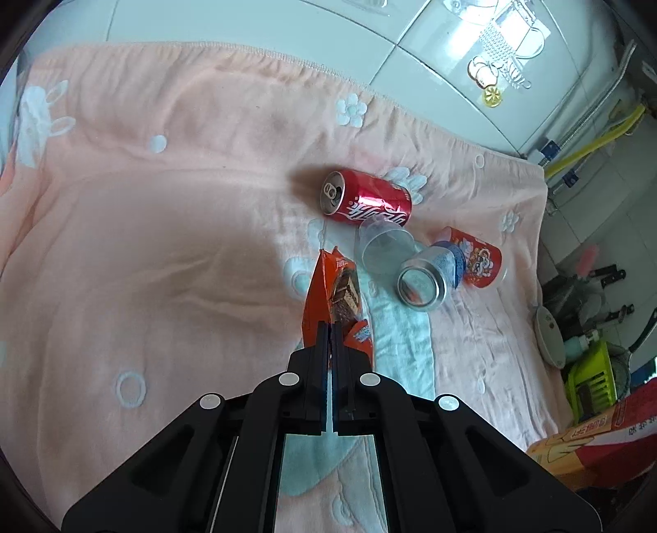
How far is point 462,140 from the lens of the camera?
32.0cm

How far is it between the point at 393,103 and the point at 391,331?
27.0 cm

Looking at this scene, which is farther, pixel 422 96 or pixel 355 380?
pixel 422 96

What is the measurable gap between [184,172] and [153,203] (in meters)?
0.056

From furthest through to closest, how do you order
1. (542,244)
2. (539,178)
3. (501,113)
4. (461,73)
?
1. (542,244)
2. (539,178)
3. (501,113)
4. (461,73)

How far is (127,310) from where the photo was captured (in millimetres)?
142

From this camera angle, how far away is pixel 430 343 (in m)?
0.272

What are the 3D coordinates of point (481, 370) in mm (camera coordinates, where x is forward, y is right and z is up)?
(286, 211, -148)

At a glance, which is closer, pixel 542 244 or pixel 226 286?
pixel 226 286

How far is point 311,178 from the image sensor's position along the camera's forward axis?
29.6 cm

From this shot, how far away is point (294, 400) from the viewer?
2.83 inches

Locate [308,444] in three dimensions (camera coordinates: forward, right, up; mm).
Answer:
(154, -17, -134)

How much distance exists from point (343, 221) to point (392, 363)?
0.170 metres

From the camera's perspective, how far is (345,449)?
0.163 m

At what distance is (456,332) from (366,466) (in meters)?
0.215

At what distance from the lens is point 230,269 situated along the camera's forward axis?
0.208 meters

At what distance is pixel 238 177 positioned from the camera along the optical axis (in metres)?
0.265

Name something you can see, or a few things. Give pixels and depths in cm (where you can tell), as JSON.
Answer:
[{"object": "cardboard box", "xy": [596, 439]}, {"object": "red snack packet", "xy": [318, 305], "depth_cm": 14.0}, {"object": "orange snack wrapper", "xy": [335, 283]}, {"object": "clear plastic cup", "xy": [384, 250]}, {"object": "green basket", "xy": [591, 377]}, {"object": "pink cloth", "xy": [164, 246], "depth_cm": 18.6}]
